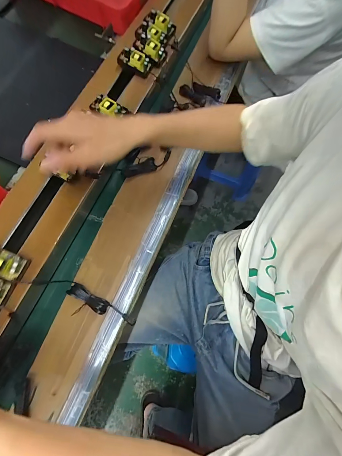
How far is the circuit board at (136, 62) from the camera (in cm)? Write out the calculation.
Edge pixels: (119, 54), (151, 70)
Actual size ≈ 8.0 cm
Size in the image = √((151 - 119)² + (70 - 54)²) = 36 px
Focal length ≈ 240 px
Depth = focal length · actual size / size in the image = 240 · 8.0 / 36 = 53.3 cm
